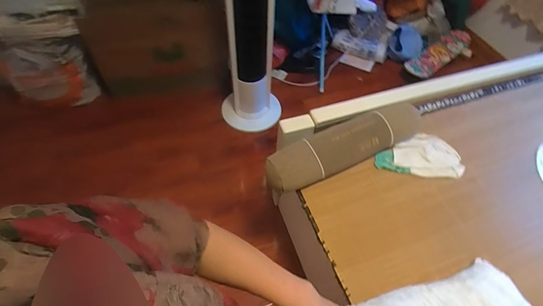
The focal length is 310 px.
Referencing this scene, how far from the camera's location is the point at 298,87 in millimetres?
1681

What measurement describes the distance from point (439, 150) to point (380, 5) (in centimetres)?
98.5

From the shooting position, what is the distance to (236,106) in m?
1.509

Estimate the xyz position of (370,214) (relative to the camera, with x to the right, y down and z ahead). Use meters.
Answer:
(0.256, 0.160, 0.811)

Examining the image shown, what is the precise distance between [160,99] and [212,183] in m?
0.588

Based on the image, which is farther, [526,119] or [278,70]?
[278,70]

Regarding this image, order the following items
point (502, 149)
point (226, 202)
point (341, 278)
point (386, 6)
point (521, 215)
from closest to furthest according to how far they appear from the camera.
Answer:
point (341, 278), point (521, 215), point (502, 149), point (226, 202), point (386, 6)

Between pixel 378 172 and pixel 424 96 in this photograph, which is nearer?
pixel 378 172

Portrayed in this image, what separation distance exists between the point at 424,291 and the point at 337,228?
8.99 inches

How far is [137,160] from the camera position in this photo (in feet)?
4.582

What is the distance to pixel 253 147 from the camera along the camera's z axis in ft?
4.851

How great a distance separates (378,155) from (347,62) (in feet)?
3.360

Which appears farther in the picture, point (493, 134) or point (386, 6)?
point (386, 6)

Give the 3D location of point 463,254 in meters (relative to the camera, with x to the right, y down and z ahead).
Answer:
(0.475, 0.251, 0.775)

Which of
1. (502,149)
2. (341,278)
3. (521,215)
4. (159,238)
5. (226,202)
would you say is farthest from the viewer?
(226,202)

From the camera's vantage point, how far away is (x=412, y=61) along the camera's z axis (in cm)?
167.5

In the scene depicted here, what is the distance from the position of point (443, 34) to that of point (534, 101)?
3.036ft

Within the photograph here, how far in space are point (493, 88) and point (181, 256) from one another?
47.24 inches

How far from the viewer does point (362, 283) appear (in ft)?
2.390

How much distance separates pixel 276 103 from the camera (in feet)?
5.047

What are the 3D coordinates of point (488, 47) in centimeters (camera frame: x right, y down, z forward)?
(125.0, -60.8, 180.5)

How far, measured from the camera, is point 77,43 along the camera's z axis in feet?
4.754

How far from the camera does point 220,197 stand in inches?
53.21
